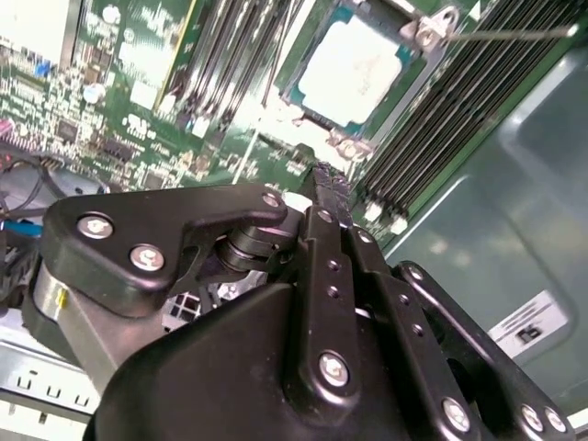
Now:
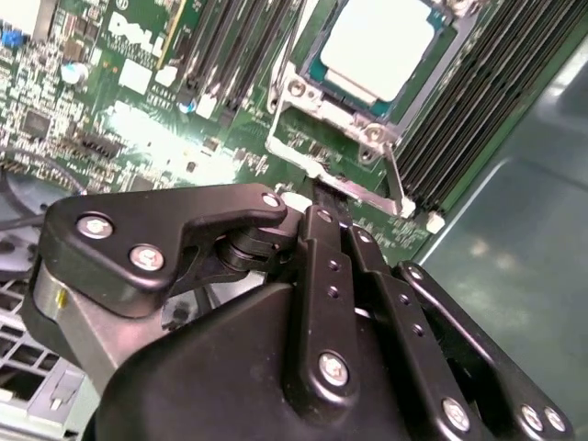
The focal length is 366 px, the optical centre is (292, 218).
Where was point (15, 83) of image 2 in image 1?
[48, 98]
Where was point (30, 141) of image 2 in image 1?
[63, 143]
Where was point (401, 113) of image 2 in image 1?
[374, 130]
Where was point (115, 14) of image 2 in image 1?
[124, 44]
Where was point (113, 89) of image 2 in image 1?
[126, 104]
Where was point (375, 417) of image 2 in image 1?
on the gripper
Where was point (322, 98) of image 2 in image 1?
[302, 118]
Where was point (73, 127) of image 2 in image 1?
[95, 133]
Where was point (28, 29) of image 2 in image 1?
[55, 59]
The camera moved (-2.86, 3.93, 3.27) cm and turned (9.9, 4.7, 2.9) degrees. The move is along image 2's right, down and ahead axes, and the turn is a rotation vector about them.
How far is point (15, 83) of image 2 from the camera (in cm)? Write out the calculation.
Match in image 1: (48, 98)
Lens distortion: small
Corrected for the turn = (48, 98) rotated by (-9.9, -4.7, -2.9) degrees = (8, 173)
Parallax in y = 173 - 83 = 90 px
Pixels from centre = 173 - 218 = -45 px
Depth = (focal length * move down - pixels from centre * move ahead) / parallax = (366 * 3.93 - (-45) * 3.27) / 90 = (1438.38 - (-147.15)) / 90 = 1585.53 / 90 = 17.6 cm
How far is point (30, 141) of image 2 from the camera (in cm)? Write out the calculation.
Match in image 1: (63, 143)
Lens distortion: small
Corrected for the turn = (63, 143) rotated by (-9.9, -4.7, -2.9) degrees = (21, 218)
Parallax in y = 218 - 141 = 77 px
Pixels from centre = 218 - 218 = 0 px
Depth = (focal length * move down - pixels from centre * move ahead) / parallax = (366 * 3.93 - 0 * 3.27) / 77 = (1438.38 - 0) / 77 = 1438.38 / 77 = 18.7 cm
